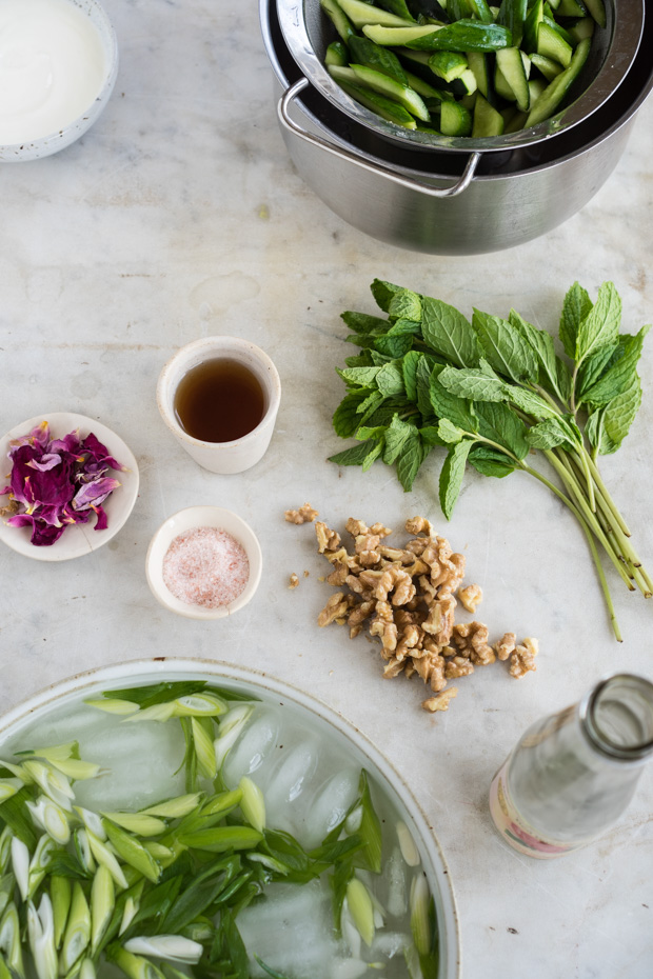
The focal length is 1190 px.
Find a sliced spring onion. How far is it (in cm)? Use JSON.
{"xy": [76, 930], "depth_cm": 58.9}
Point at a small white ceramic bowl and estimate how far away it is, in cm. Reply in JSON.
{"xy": [189, 524], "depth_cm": 68.4}
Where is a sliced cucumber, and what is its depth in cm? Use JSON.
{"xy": [558, 86], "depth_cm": 64.8}
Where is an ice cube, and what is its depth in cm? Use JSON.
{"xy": [330, 805], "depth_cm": 62.1}
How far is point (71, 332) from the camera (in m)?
0.74
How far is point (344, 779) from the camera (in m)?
0.62
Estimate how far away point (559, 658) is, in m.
0.69
